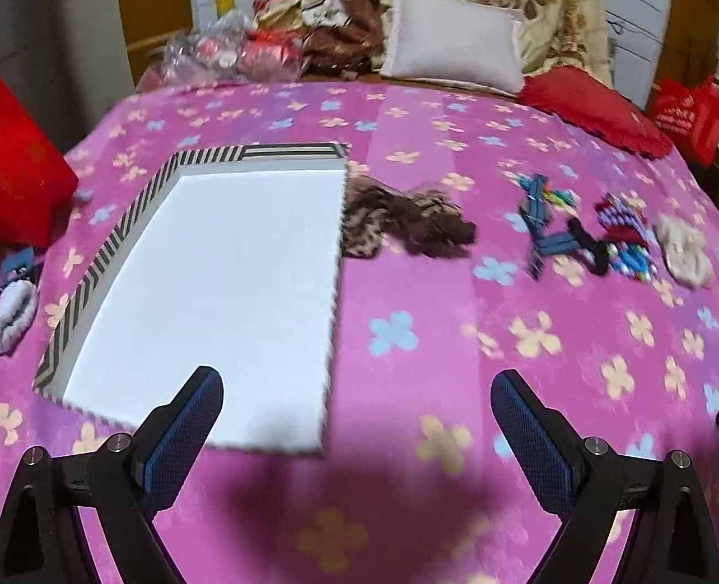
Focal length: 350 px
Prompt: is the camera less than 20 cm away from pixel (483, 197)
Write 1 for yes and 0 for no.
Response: 0

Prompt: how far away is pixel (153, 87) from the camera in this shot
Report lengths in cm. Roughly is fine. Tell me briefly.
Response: From where the picture was taken, pixel (153, 87) is about 73 cm away.

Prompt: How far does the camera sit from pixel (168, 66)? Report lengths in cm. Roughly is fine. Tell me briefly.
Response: The range from the camera to pixel (168, 66) is 62 cm.

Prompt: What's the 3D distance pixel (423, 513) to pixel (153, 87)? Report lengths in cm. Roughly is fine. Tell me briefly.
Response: The real-world distance between pixel (423, 513) and pixel (153, 87) is approximately 110 cm.

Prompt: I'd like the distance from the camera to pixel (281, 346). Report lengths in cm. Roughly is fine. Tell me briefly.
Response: From the viewpoint of this photo, pixel (281, 346) is 24 cm away.

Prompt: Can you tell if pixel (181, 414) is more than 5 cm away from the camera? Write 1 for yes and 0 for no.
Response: 1

